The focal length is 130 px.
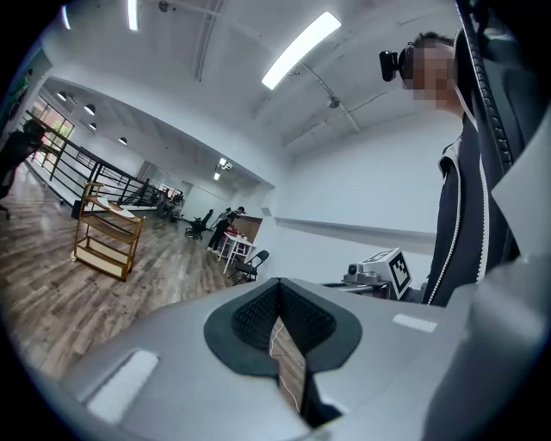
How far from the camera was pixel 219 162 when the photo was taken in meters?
4.14

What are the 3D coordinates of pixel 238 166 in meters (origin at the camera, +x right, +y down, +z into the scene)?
(-0.769, -0.983, 2.423)

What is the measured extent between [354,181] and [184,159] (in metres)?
6.91

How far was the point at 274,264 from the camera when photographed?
228.8 centimetres

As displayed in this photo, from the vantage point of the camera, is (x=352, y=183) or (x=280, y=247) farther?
(x=280, y=247)

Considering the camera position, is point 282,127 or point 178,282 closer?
point 178,282

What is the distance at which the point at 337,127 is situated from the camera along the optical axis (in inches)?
71.34

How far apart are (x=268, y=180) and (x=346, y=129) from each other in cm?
174.1

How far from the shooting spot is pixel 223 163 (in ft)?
13.57

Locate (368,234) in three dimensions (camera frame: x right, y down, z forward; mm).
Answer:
(1053, 216, 1310)

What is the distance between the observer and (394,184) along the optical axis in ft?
3.50

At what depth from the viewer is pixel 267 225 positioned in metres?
2.76

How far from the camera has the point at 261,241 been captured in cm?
267.5

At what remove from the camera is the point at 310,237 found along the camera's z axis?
193.9 centimetres

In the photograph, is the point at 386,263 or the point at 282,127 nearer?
the point at 386,263

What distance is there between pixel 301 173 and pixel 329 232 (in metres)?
1.34

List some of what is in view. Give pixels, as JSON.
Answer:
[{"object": "cart", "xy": [105, 236]}]

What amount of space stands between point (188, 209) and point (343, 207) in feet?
19.35
